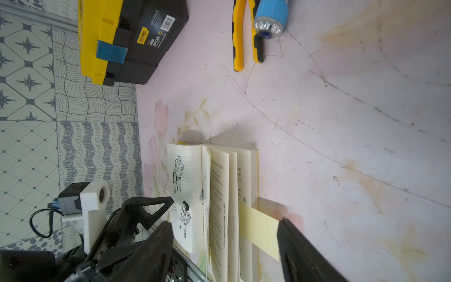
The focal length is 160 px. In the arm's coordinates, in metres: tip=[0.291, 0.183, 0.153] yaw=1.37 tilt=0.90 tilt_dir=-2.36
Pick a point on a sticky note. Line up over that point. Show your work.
Sticky note: at (261, 227)
Spot straight below the gripper: (308, 182)
Gap right in the picture ≈ -0.057 m
Gap up in the picture ≈ -0.070 m
Picture right, in the arm's axes = (cos(yaw), sin(yaw)) = (cos(1.37), sin(1.37)) = (0.199, 0.980)
Picture up, in the arm's axes = (-sin(yaw), cos(yaw)) = (-0.980, 0.199)
Move = gap right · picture right + gap up · picture up = -0.057 · (0.199, 0.980) + (-0.070) · (-0.980, 0.199) = (0.057, -0.070) m
Goal = tip + move = (0.291, 0.183) + (0.057, -0.070) = (0.348, 0.113) m
Length of the move = √(0.057² + (-0.070)²) = 0.090 m
Lined up before moving (within 0.02 m)? 0.090 ≥ 0.02, so no
